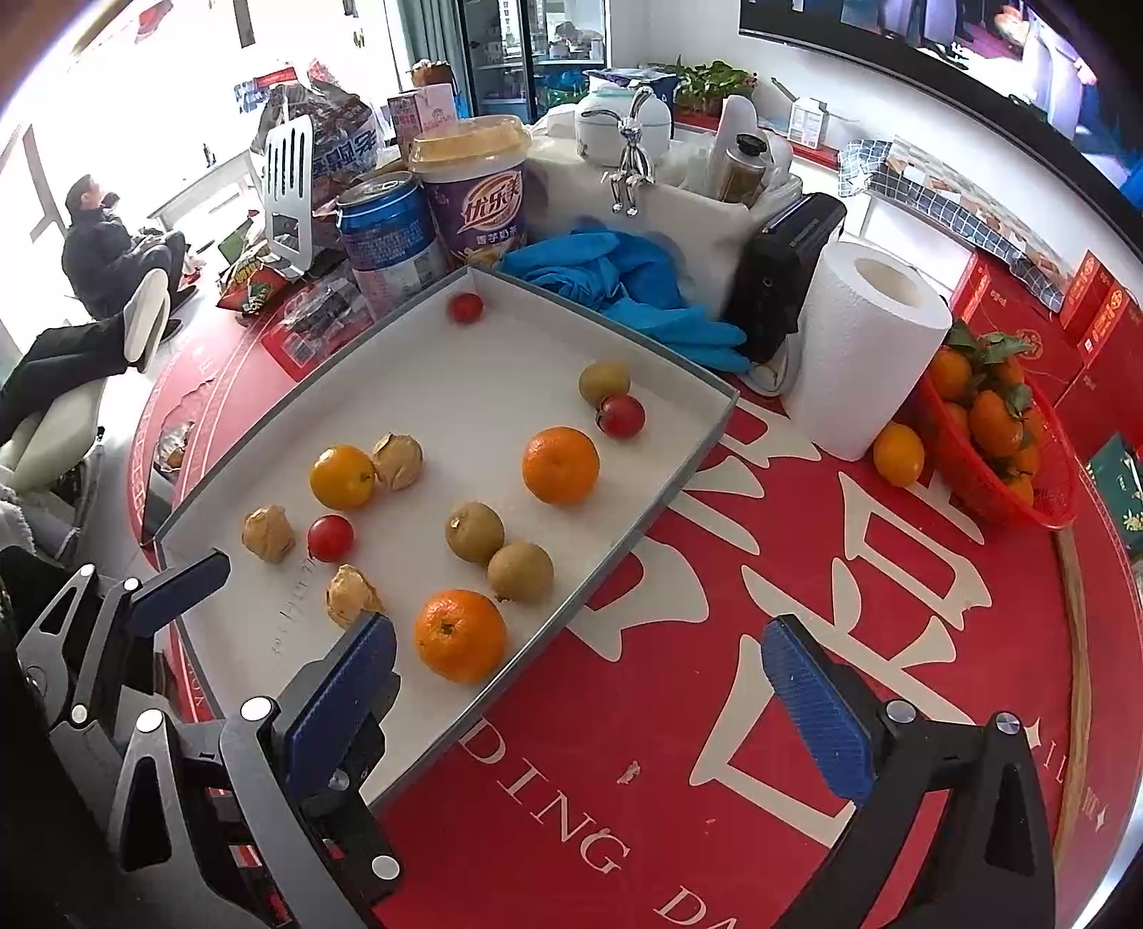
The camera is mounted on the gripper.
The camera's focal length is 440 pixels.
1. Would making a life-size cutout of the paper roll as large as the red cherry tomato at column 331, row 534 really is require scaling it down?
yes
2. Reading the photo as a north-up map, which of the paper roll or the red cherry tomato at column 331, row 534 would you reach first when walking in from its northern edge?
the paper roll
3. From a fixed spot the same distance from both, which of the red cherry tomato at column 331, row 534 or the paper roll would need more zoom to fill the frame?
the red cherry tomato
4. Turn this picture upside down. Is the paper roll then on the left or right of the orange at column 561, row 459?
left
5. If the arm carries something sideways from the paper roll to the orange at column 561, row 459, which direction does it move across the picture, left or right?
left
